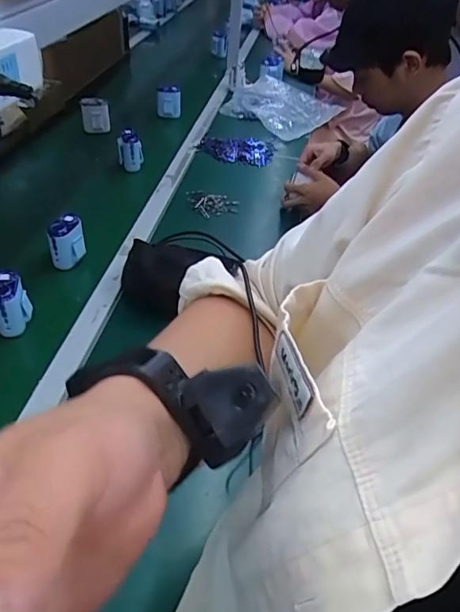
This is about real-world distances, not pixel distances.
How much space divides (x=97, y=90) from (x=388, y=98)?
114.9 centimetres

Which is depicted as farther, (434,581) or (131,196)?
(131,196)

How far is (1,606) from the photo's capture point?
0.099 meters

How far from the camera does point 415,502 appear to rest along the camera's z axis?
15.7cm

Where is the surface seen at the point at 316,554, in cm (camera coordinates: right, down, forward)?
(3.1, 9.0, 17.2)

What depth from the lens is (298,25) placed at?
6.691 ft

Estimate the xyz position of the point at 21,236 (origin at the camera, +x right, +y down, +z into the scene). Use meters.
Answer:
(-0.444, -0.149, 1.019)

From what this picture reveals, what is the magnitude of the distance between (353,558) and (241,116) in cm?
143.1

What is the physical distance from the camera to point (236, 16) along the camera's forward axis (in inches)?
66.89

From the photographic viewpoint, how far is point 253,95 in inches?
58.20

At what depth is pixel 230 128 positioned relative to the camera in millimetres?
1370

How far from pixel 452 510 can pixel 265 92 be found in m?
1.550

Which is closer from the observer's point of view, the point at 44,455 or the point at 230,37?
the point at 44,455

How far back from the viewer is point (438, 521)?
15.1 centimetres

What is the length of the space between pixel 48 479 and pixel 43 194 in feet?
4.502

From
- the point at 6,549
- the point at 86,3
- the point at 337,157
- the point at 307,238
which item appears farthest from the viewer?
the point at 337,157

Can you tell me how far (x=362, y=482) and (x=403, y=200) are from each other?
0.411 feet

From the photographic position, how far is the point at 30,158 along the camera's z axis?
1239 millimetres

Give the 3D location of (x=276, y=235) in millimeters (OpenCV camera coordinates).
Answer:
(106, -163, 1083)

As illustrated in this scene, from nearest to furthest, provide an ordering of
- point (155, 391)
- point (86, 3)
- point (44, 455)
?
point (44, 455) < point (155, 391) < point (86, 3)

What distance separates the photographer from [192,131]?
1.338m

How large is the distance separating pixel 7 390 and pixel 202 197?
0.571 meters

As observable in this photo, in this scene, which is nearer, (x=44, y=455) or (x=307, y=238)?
(x=44, y=455)
